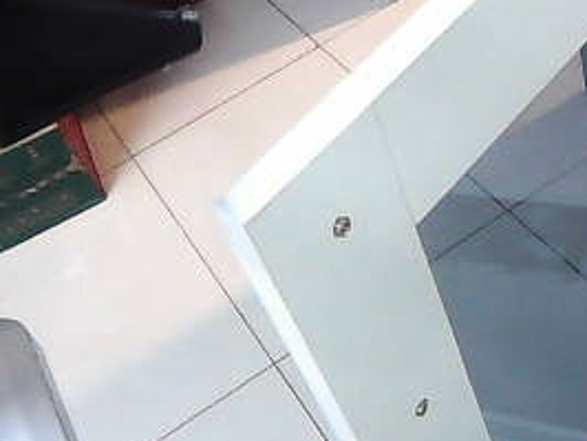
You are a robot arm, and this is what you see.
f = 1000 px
the surface at column 91, row 274 distance from lens:
1.65 m
the surface at column 268, row 25 observed depth:
1.98 m
d(the surface at column 91, row 274, the surface at column 168, row 195):
0.19 m
the surface at column 23, row 217 depth value:
1.73 m
the surface at column 135, row 254 to the surface at column 23, row 217 straight line:
0.23 m
the surface at column 168, row 195 distance to camera:
1.72 m
